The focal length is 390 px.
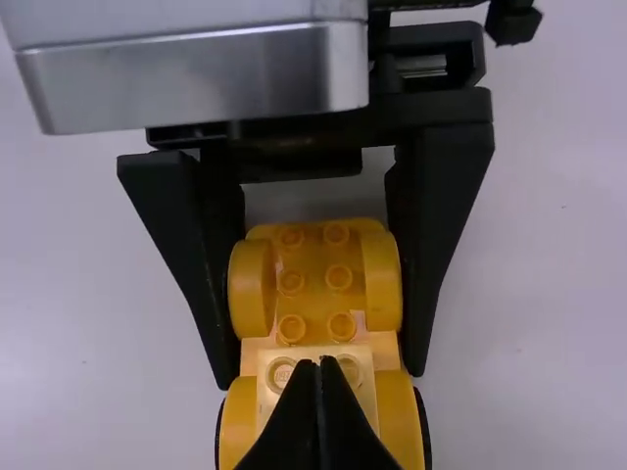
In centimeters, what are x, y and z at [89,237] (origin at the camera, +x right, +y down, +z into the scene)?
(-9.9, -0.1, 16.8)

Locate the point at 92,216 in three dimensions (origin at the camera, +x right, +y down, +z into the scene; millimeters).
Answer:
(-101, -10, 173)

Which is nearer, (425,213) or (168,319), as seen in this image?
(425,213)

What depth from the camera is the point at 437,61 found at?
96 mm

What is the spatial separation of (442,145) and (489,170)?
0.091 meters

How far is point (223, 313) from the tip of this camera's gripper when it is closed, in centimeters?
3.1

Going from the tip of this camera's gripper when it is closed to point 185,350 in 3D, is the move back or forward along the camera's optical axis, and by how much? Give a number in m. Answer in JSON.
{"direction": "forward", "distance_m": 0.049}

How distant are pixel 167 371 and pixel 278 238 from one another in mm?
74

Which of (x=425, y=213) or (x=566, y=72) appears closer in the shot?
(x=425, y=213)

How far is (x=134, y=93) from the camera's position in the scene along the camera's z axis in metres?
0.060

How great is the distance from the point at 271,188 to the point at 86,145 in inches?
3.99

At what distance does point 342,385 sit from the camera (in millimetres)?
76

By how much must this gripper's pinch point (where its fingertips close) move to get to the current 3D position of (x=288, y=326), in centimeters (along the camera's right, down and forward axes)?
(-0.7, -1.2, 0.5)

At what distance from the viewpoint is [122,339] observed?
148mm

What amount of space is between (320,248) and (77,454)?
114mm

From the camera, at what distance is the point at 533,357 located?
0.132m

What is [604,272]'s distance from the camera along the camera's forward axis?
0.467 ft

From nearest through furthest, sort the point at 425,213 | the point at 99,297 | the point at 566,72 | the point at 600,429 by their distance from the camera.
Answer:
the point at 425,213, the point at 600,429, the point at 99,297, the point at 566,72

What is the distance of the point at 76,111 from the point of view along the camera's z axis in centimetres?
6.3

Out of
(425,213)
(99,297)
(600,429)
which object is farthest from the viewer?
(99,297)

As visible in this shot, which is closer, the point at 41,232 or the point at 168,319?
the point at 168,319

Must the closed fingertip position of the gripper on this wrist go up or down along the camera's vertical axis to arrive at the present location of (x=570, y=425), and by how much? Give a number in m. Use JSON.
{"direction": "down", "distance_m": 0.025}

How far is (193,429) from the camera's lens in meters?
0.132

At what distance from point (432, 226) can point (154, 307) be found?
11.4 cm

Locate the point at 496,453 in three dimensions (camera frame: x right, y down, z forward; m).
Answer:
(0.058, 0.068, 0.121)

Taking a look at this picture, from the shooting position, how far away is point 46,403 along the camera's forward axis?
0.140 metres

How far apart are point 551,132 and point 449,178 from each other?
115 mm
